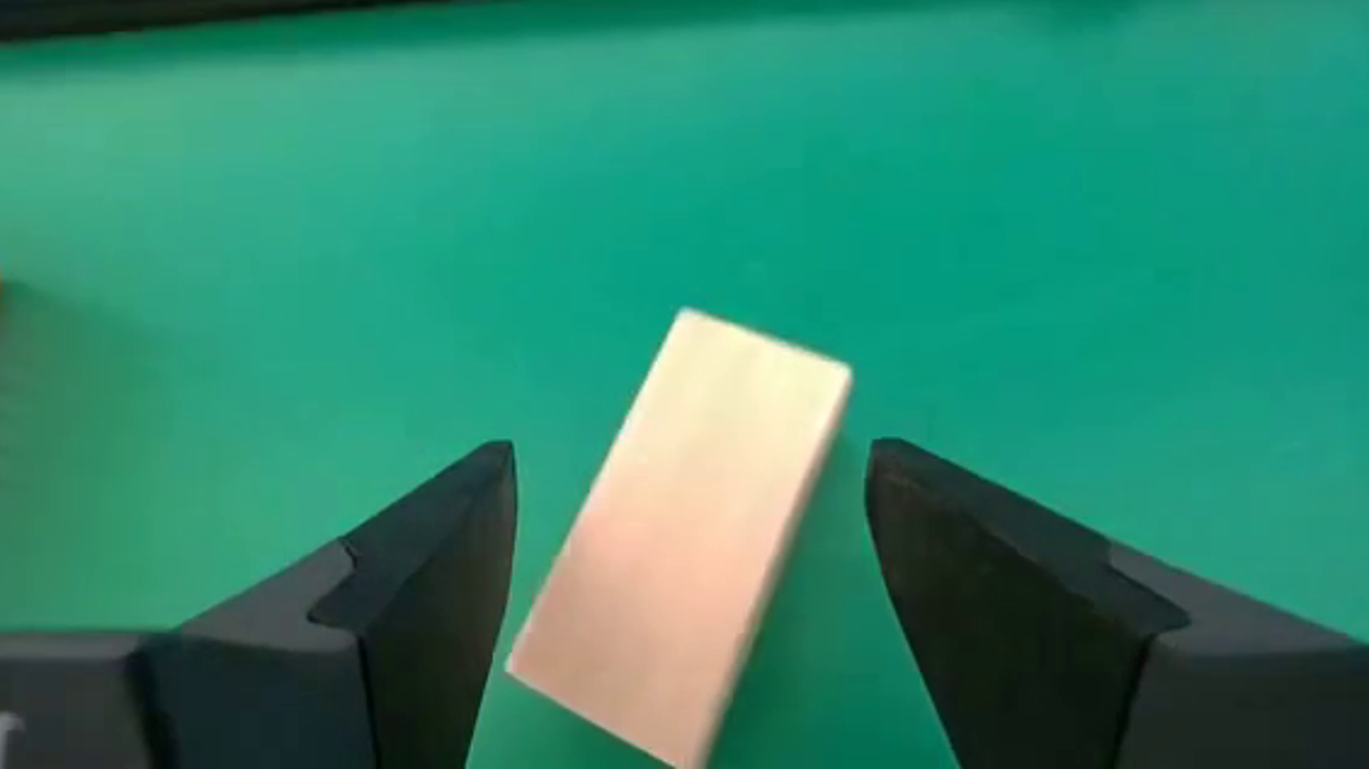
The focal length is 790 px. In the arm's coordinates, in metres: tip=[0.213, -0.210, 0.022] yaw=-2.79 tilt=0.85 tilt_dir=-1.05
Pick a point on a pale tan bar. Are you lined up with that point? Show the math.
Pale tan bar: at (683, 537)
Going straight down, the gripper lands at: (688, 468)
Offset right in the picture ≈ -0.001 m
Offset up in the picture ≈ -0.009 m
Picture right, in the arm's axes = (cos(yaw), sin(yaw)) = (cos(-2.79), sin(-2.79)) = (-0.939, -0.344)
Picture up, in the arm's axes = (-sin(yaw), cos(yaw)) = (0.344, -0.939)
Move = offset right · picture right + offset up · picture up = -0.001 · (-0.939, -0.344) + (-0.009) · (0.344, -0.939) = (-0.002, 0.009) m
Target = tip + move = (0.213, -0.210) + (-0.002, 0.009) = (0.211, -0.201) m
Length of the move = √((-0.002)² + 0.009²) = 0.009 m
Lined up (within 0.02 m)? 0.009 < 0.02, so yes
